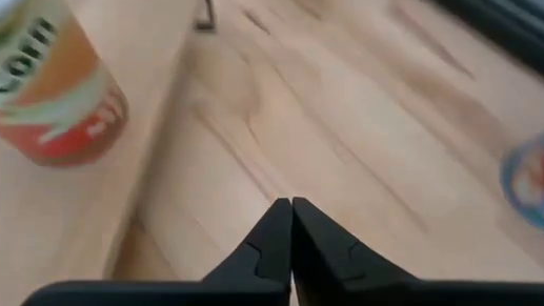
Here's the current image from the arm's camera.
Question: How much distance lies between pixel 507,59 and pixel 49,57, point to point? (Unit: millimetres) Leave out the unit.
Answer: 326

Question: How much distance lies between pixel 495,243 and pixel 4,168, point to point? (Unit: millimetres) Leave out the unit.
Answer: 301

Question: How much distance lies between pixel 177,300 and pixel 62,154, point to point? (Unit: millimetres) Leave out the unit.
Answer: 178

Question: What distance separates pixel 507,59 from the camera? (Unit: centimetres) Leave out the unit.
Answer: 28.8

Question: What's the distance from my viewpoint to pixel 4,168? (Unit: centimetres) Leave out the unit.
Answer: 18.8

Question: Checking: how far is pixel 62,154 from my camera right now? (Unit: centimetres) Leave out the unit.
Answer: 17.7

